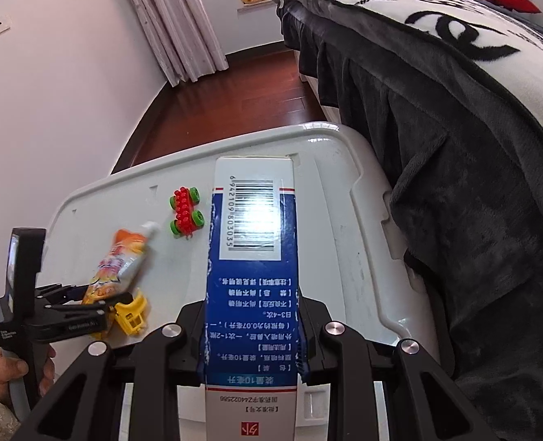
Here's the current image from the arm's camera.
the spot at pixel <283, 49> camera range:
166.2 centimeters.
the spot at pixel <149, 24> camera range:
120.4 centimeters.
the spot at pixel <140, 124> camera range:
123.7 centimeters.
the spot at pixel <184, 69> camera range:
156.6 centimeters.
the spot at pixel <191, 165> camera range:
38.4 centimeters.
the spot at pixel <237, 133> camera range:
108.3 centimeters.
